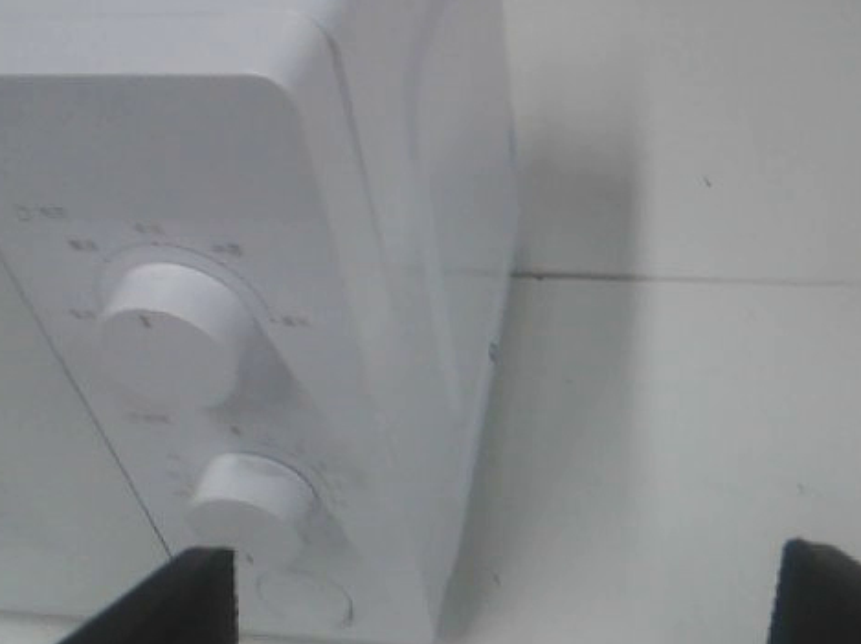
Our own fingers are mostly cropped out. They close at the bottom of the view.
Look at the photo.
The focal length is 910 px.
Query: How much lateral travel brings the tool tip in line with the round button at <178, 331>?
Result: left by 8.0 centimetres
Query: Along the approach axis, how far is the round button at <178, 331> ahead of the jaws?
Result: around 12.3 centimetres
